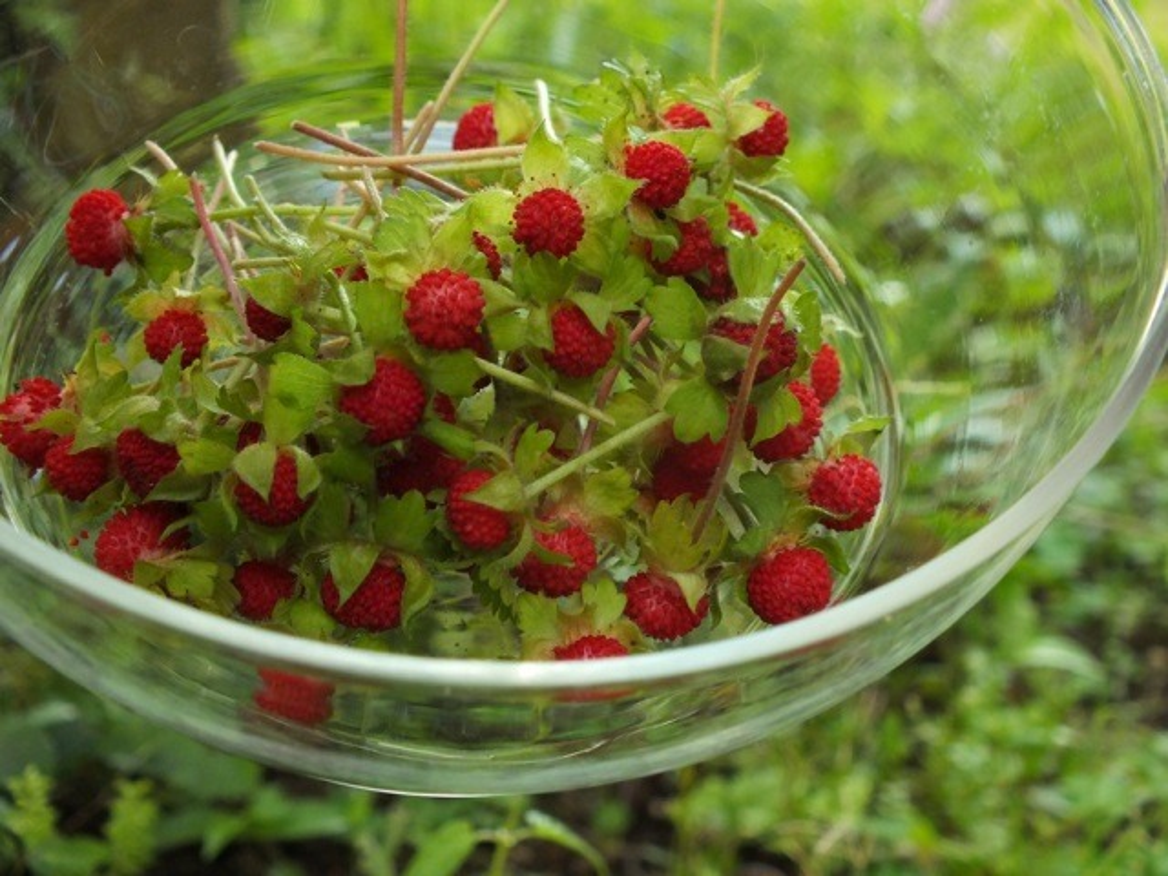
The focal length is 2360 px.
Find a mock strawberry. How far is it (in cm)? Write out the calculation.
Position in the image: (137, 537)
Edge pixels: (93, 561), (181, 515)
Apparent size = sqrt((181 - 93)**2 + (561 - 515)**2) = 99 px
Actual size ~ 1.3 cm
Distance from the camera = focal length * actual size / apparent size = 2360 * 1.3 / 99 = 31.0 cm
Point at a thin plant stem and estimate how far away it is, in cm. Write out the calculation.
Position in the image: (741, 402)
Edge pixels: (694, 541), (800, 260)
Apparent size = sqrt((800 - 694)**2 + (541 - 260)**2) = 300 px
Actual size ~ 4.0 cm
Distance from the camera = focal length * actual size / apparent size = 2360 * 4.0 / 300 = 31.5 cm
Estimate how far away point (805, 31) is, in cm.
40.5
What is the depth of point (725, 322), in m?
0.315
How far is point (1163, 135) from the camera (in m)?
0.351
